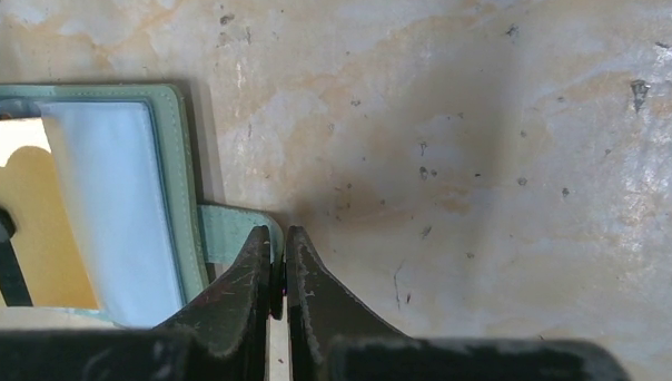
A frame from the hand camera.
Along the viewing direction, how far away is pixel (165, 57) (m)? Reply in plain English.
The distance between the lens and pixel (165, 57) is 0.151 meters.
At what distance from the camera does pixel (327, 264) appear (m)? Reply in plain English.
Pixel (327, 264) lies at roughly 0.157 meters from the camera.
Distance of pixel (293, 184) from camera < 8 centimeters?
No.
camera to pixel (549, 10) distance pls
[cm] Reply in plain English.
The z-distance from the camera to pixel (549, 10) is 11.2 centimeters.
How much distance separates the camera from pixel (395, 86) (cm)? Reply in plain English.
The z-distance from the camera to pixel (395, 86) is 13.0 centimeters.
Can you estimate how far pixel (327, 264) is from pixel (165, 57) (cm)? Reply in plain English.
A straight line from pixel (165, 57) to pixel (327, 264) would be 8.6 centimeters long.
